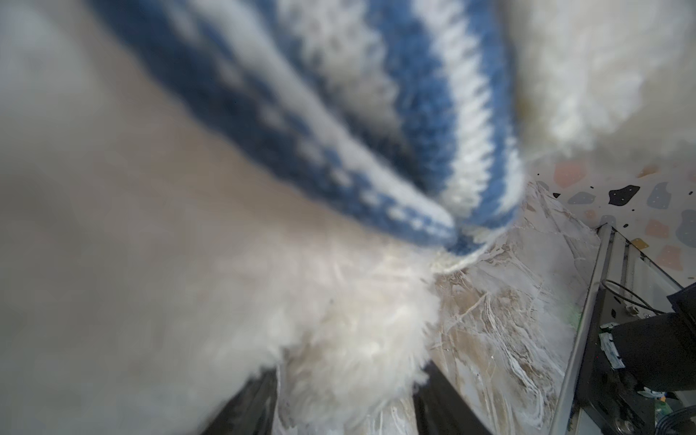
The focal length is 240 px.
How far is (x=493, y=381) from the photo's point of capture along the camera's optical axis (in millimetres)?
219

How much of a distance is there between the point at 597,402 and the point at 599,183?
0.432 meters

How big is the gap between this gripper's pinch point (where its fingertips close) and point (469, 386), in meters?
0.174

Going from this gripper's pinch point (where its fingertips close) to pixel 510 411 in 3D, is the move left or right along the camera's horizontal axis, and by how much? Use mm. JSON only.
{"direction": "right", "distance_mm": 144}

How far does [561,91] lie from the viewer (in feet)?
0.155

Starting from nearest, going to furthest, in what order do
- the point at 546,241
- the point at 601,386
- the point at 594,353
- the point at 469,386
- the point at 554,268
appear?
the point at 469,386, the point at 601,386, the point at 594,353, the point at 554,268, the point at 546,241

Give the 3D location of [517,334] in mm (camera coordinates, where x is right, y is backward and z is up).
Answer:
(183, -257, -103)

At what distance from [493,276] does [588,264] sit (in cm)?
22.2

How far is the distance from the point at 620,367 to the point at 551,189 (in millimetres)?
381

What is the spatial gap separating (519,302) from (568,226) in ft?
0.826

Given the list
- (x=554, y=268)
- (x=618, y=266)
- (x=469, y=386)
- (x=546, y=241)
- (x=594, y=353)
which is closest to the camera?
(x=469, y=386)

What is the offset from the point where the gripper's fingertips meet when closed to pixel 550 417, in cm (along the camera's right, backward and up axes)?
(18.8, -12.5, -10.7)

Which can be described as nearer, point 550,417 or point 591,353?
point 550,417

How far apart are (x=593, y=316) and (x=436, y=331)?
0.250 m

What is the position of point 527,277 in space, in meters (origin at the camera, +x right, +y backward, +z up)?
(0.237, -0.313, -0.058)

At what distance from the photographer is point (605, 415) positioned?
0.761ft

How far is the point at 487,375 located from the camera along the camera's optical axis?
21.9 centimetres

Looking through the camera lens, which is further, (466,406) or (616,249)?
(616,249)

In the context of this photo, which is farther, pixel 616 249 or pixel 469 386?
pixel 616 249

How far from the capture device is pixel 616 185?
469 millimetres

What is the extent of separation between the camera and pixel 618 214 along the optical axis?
18.83 inches

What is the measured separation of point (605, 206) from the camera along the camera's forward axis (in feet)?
1.600

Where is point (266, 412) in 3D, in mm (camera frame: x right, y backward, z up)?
(-25, -79, -55)

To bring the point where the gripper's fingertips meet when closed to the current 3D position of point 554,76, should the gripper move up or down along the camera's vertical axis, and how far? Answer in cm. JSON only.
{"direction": "up", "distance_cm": 7.8}

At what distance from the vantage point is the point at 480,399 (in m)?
0.205

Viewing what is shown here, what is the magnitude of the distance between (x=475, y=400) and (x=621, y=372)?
0.203m

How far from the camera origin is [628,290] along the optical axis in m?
0.374
